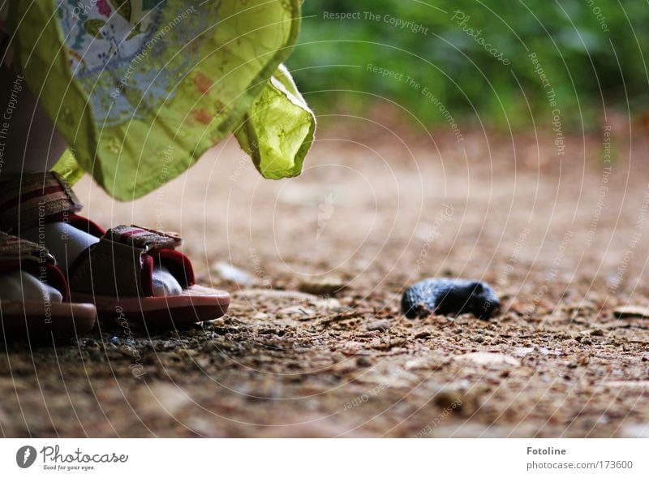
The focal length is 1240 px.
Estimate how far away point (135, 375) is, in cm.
61.1
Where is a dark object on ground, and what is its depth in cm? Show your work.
Location: (450, 298)
Edges: (401, 298), (500, 301)
Apparent size = √((500 - 401)² + (301 - 298)²) = 99 px
Actual size ≈ 6.4 cm
Distance = focal length × actual size / apparent size = 1240 × 6.4 / 99 = 80.2 cm
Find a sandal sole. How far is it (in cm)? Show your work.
Location: (160, 308)
Edges: (75, 300), (228, 305)
Apparent size = √((228 - 75)² + (305 - 300)²) = 153 px
Actual size ≈ 8.4 cm
Distance = focal length × actual size / apparent size = 1240 × 8.4 / 153 = 68.1 cm
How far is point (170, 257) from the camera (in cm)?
69.8
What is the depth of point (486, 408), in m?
0.602
